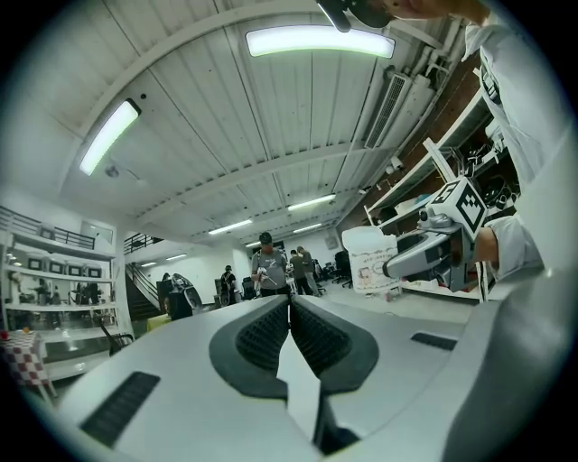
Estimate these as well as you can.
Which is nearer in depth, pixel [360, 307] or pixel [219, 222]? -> I'd say pixel [360, 307].
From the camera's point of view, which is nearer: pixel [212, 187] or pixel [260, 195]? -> Pixel [212, 187] is nearer the lens.
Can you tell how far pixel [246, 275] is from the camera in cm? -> Estimated at 557 centimetres.
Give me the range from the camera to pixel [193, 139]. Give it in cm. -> It's about 148 centimetres away.
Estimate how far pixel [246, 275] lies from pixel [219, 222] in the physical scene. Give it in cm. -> 268 centimetres or so.
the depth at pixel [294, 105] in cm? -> I'd say 146 centimetres.
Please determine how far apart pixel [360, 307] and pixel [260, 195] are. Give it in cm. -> I get 355 centimetres.
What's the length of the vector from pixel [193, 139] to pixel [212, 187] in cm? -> 97 centimetres
